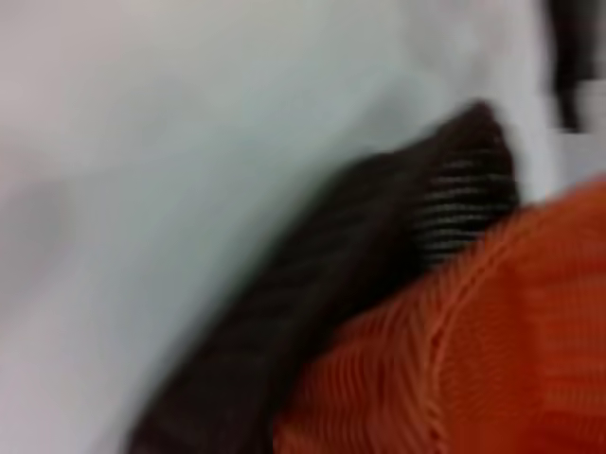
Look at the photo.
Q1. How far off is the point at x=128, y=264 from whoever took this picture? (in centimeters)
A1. 26.4 centimeters, roughly.

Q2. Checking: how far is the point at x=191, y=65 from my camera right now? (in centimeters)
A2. Close to 28.2 centimeters.

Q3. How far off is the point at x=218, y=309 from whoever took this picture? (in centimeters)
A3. Estimated at 30.9 centimeters.

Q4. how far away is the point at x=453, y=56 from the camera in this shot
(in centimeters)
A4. I'd estimate 50.0 centimeters.

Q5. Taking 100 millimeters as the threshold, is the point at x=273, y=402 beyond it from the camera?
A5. Yes

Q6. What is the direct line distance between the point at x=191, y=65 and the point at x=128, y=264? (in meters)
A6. Estimated: 0.101 meters.

